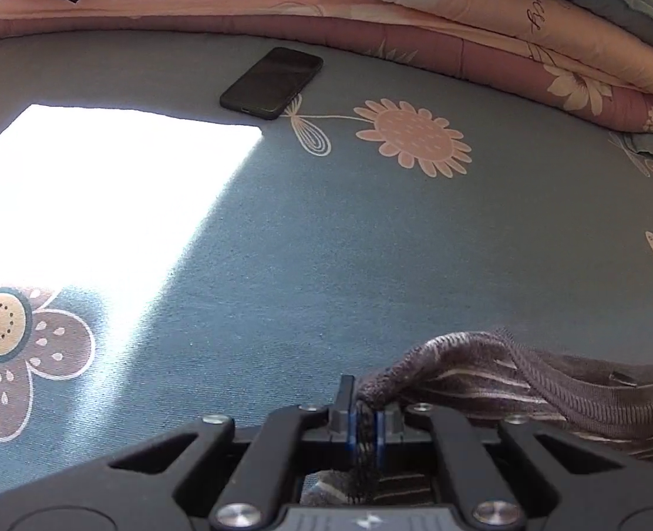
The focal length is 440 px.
Question: What is the distance between the camera and the bed sheet at [313, 250], in cm? Format: JSON
Answer: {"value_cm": 37.1}

Question: How far back from the lens is the phone at [273, 81], in cm? Format: JSON
Answer: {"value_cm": 51.3}

Question: Quick one: depth of the spot at [386, 79], in cm? Format: JSON
Answer: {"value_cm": 57.9}

